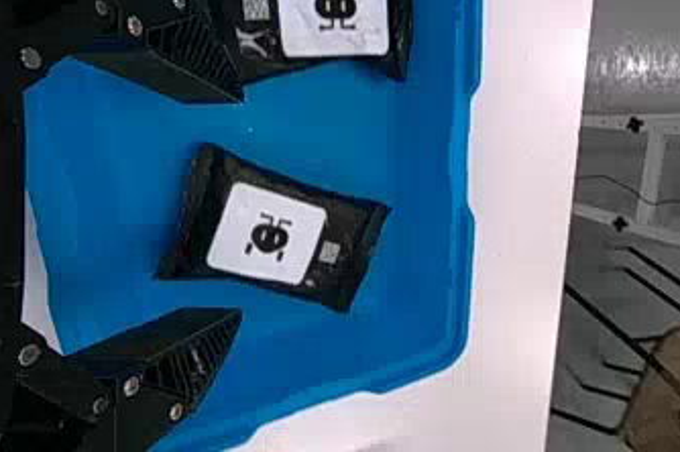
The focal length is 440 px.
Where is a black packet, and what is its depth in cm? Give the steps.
Position in the image: (275, 233)
Opposite edges: (184, 211), (365, 269)
Apparent size = √((365 − 184)² + (269 − 211)²) = 190 px
Actual size ≈ 13.5 cm
Depth = focal length × actual size / apparent size = 440 × 13.5 / 190 = 31.3 cm
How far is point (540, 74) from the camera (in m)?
0.401
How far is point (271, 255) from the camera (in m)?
0.301
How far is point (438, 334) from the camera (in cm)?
33.6
